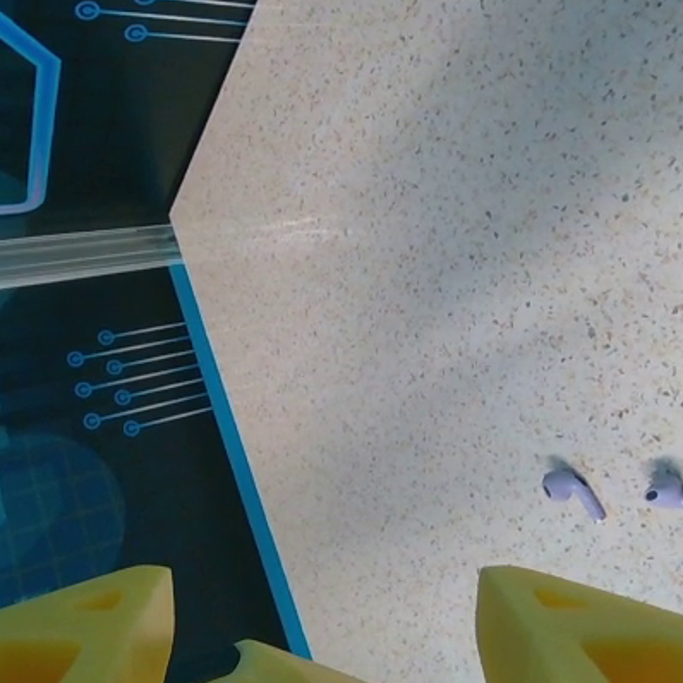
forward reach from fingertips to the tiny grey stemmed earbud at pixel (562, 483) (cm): 20.0
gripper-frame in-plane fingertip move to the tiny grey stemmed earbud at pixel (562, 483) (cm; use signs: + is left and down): [-11.8, 13.4]
